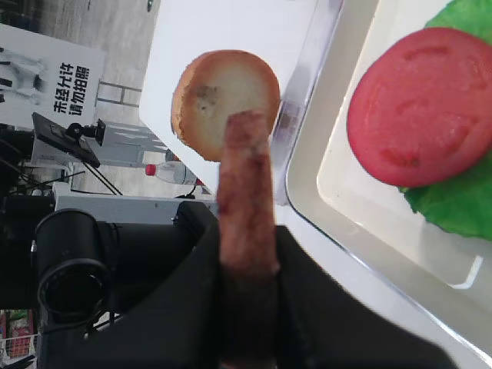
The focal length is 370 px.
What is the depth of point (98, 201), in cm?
87.7
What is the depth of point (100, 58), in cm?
286.5
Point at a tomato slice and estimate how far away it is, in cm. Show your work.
Position in the image: (419, 119)
Edge pixels: (419, 31), (419, 185)
Size in the image = 185 - 31 = 154 px
Real size: about 8.2 cm
Depth = focal length * real size / size in the image = 370 * 8.2 / 154 = 19.7 cm
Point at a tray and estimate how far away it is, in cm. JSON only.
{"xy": [441, 269], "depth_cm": 20.6}
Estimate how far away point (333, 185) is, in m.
0.28
